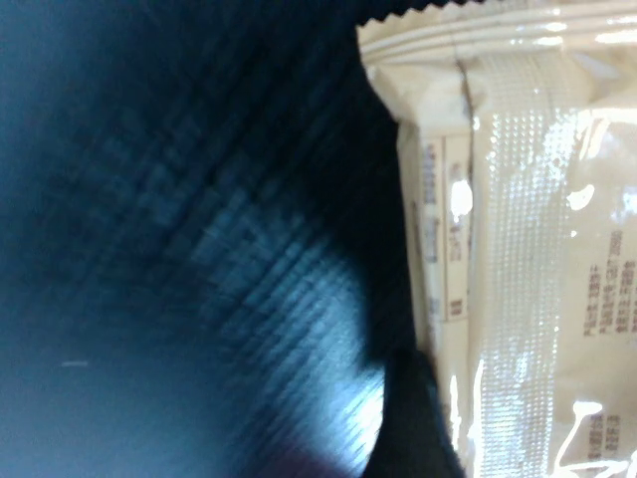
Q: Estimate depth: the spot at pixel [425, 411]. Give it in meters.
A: approximately 0.09 m
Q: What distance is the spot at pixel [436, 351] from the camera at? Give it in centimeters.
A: approximately 13 cm
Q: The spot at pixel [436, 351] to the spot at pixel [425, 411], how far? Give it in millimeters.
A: approximately 48 mm
